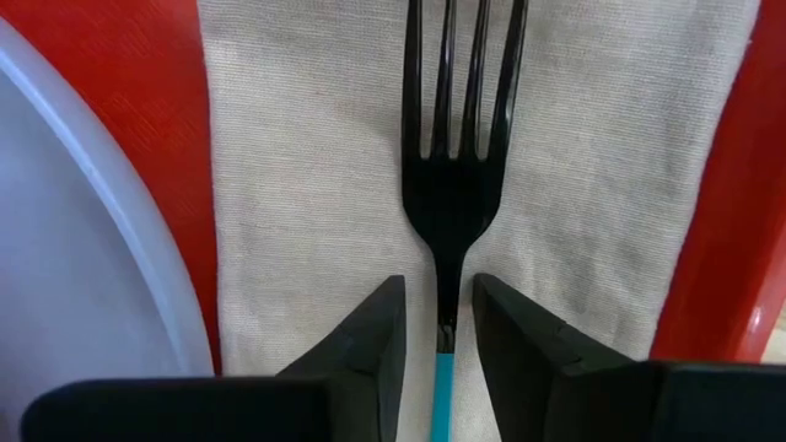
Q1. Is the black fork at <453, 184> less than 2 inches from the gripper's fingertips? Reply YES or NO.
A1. YES

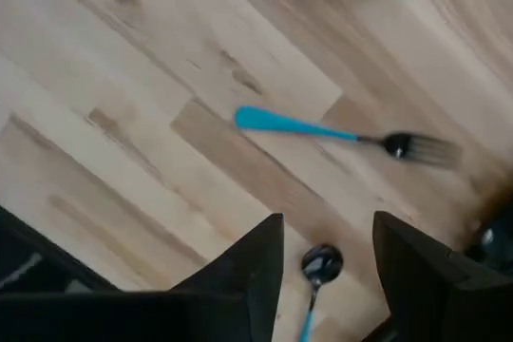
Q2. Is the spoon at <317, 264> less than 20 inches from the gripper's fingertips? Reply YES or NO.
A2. YES

